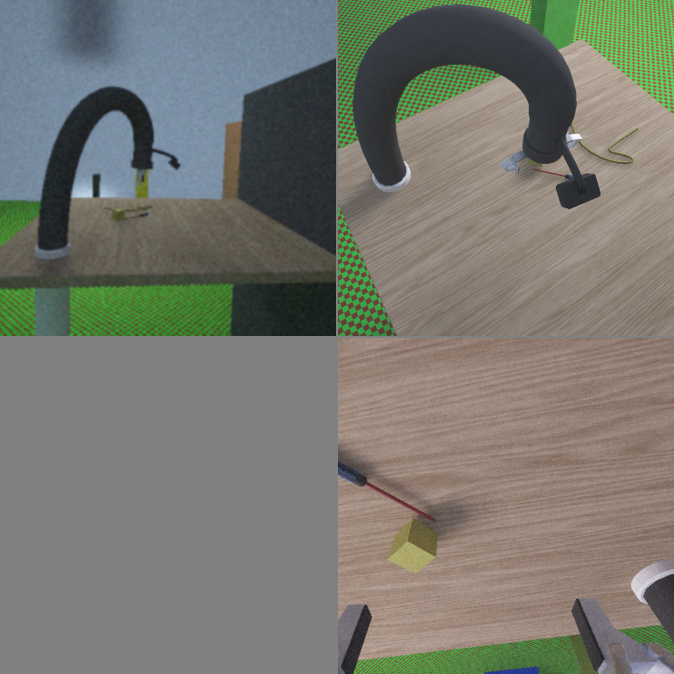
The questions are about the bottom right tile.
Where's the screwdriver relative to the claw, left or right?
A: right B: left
B
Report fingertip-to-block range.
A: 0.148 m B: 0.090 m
A
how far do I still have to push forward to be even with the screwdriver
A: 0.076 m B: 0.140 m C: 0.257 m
B
